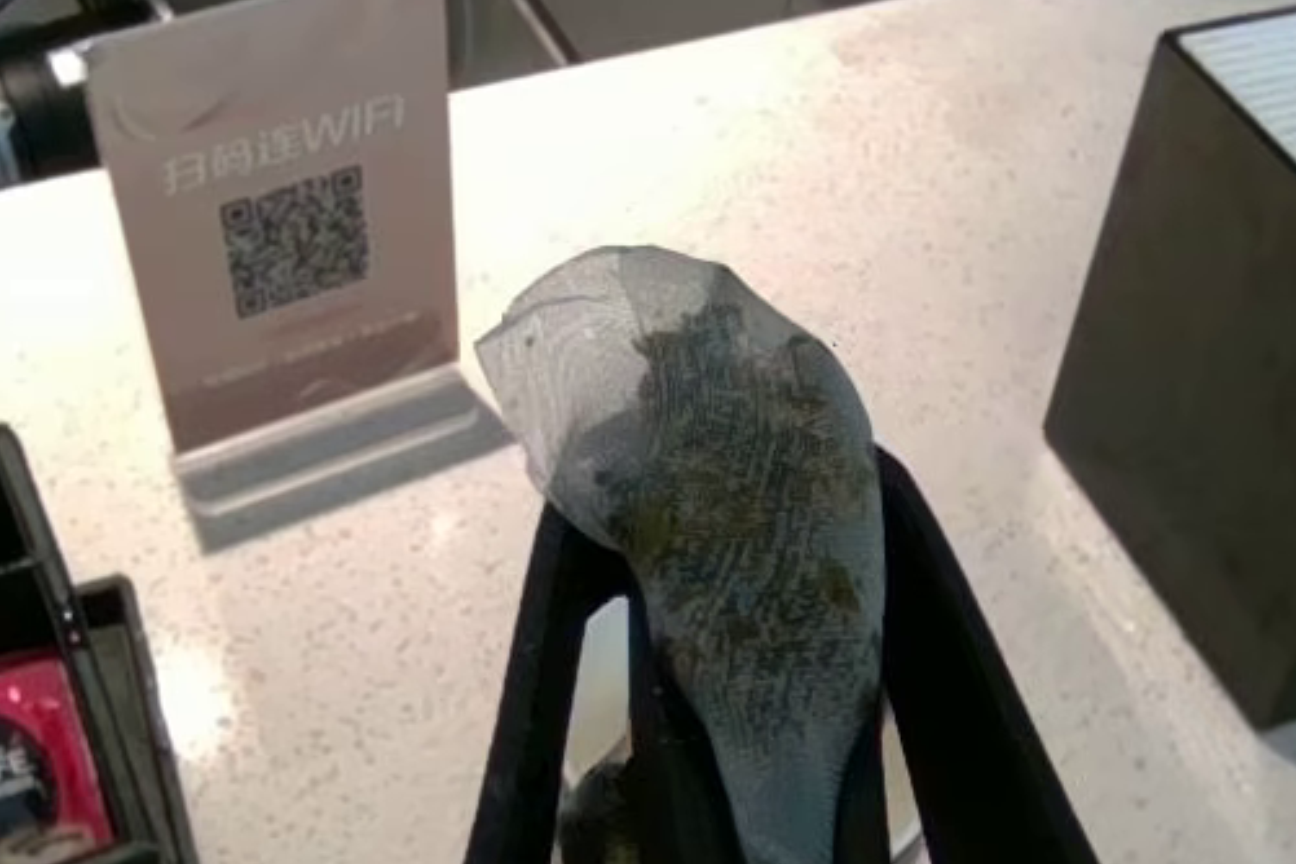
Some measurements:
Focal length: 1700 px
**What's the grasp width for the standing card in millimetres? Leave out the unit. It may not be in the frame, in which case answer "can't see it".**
97

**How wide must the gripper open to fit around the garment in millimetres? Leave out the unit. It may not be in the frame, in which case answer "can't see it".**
can't see it

